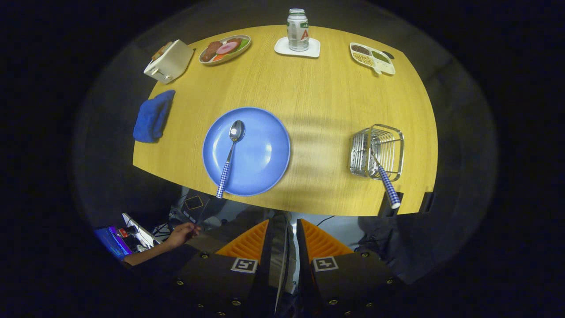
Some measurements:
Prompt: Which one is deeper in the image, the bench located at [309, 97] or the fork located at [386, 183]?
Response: the bench

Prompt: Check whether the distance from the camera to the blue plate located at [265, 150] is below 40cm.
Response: yes

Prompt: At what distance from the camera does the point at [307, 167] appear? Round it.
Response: around 31cm

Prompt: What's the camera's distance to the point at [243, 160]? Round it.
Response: around 32cm

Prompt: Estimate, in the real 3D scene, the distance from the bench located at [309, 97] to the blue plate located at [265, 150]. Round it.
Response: around 18cm

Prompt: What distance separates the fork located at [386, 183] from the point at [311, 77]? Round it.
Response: around 34cm

